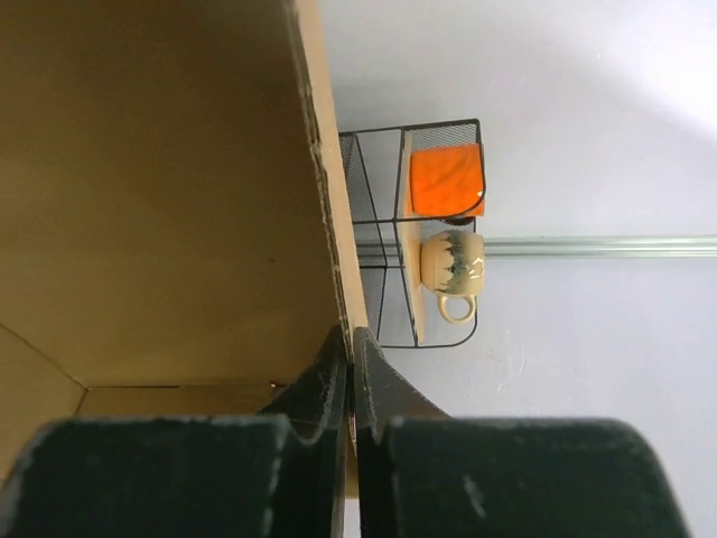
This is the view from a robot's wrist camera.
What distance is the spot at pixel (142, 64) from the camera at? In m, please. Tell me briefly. Depth: 0.123 meters.
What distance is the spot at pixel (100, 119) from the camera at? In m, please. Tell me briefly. Depth: 0.136 meters.
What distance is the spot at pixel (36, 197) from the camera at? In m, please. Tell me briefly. Depth: 0.161 meters.
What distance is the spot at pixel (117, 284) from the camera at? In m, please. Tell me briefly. Depth: 0.194 meters.
